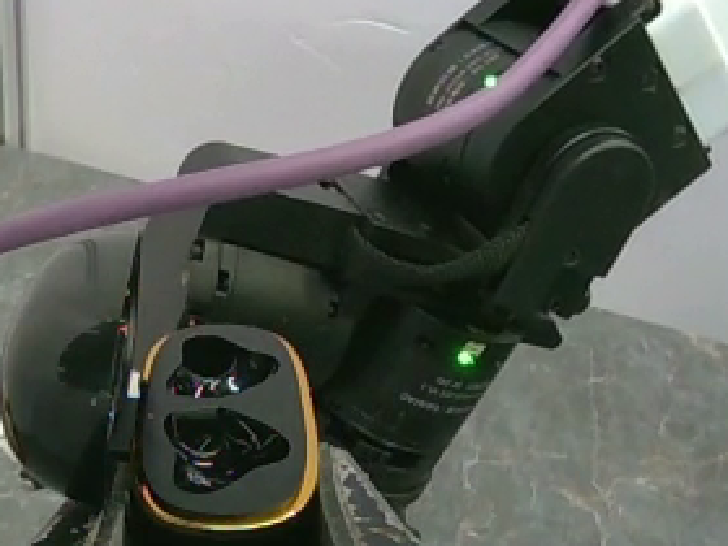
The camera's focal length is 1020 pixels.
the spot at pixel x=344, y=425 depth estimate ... 0.33m
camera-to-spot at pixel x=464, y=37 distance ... 0.32m
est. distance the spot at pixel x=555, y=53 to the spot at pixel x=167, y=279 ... 0.12m
